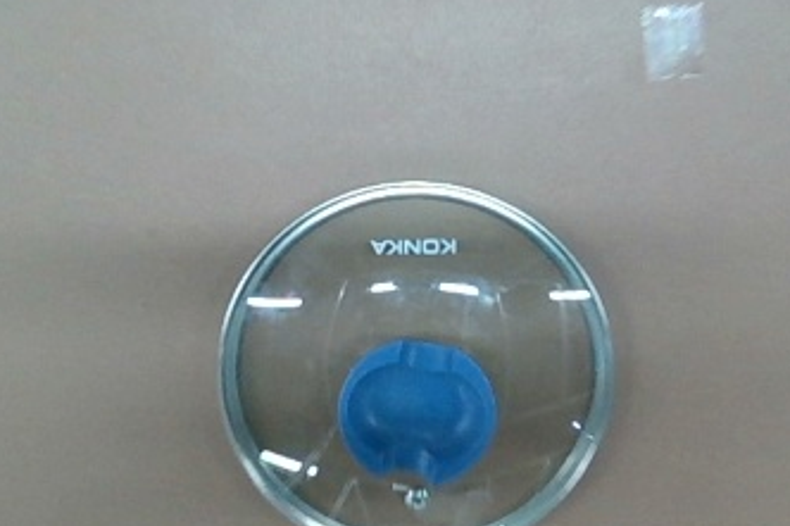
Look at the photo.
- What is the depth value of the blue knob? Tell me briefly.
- Close to 36.7 cm.
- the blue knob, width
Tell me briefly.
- My estimate is 6.3 cm.
